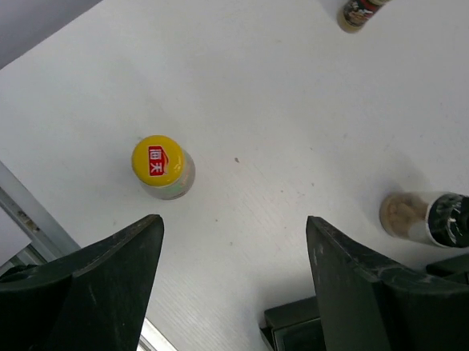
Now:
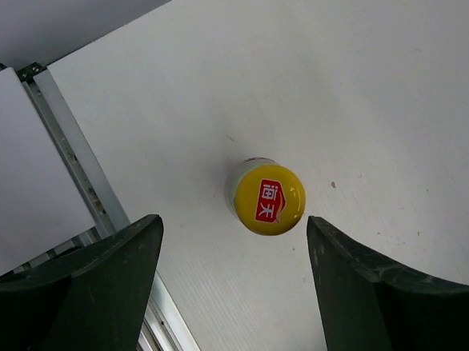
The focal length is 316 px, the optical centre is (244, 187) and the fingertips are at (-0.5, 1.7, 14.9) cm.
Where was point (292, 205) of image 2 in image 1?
[173, 160]
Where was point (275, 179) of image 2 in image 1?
[158, 144]
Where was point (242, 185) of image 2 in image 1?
[135, 156]
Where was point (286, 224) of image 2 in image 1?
[172, 174]
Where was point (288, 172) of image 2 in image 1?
[168, 139]
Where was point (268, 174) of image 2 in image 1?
[152, 142]
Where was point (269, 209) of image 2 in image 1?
[158, 166]
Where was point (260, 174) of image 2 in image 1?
[146, 143]
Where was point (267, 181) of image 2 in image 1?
[152, 147]
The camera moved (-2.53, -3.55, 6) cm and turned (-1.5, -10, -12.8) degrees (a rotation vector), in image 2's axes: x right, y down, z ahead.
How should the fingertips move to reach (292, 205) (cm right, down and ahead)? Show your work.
Same point in image 1: (173, 160)
Lens distortion: small
With the camera's turn undone = (173, 160) rotated by (1.5, 10, 12.8) degrees = (237, 144)
Shift in y = 144 - 205 = -61 px
Pixels from centre = 144 - 187 = -43 px
Depth = (focal length * move down - pixels from centre * move ahead) / shift = (316 * (-3.55) - (-43) * 6) / (-61) = (-1121.8 - (-258)) / (-61) = -863.8 / (-61) = 14.2 cm
Right of the camera = (x - centre x) * depth / focal length = (292 - 244) * 14.2 / 316 = 2.2 cm
Down from the camera = (y - centre y) * depth / focal length = (205 - 187) * 14.2 / 316 = 0.8 cm
Offset = (right, down, depth) - fingertips = (2.2, 0.8, 14.2) - (-0.5, 1.7, 14.9) = (2.7, -0.9, -0.7) cm
Would closing now pinch that exact spot? maybe
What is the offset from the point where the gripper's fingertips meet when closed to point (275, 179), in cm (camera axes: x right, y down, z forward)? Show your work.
Same point in image 1: (158, 144)
Lens distortion: small
With the camera's turn undone = (158, 144) rotated by (1.5, 10, 12.8) degrees = (227, 125)
Shift in y = 125 - 179 = -54 px
Pixels from centre = 125 - 187 = -62 px
Depth = (focal length * move down - pixels from centre * move ahead) / shift = (316 * (-3.55) - (-62) * 6) / (-54) = (-1121.8 - (-372)) / (-54) = -749.8 / (-54) = 13.9 cm
Right of the camera = (x - centre x) * depth / focal length = (275 - 244) * 13.9 / 316 = 1.4 cm
Down from the camera = (y - centre y) * depth / focal length = (179 - 187) * 13.9 / 316 = -0.4 cm
Offset = (right, down, depth) - fingertips = (1.4, -0.4, 13.9) - (-0.5, 1.7, 14.9) = (1.9, -2.1, -1.0) cm
Would closing now pinch that exact spot? no
